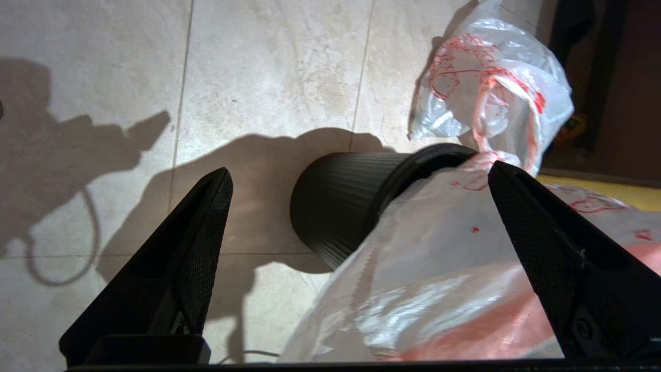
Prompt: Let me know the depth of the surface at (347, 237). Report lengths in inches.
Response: 16.2

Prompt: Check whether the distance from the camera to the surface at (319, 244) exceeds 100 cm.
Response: No.

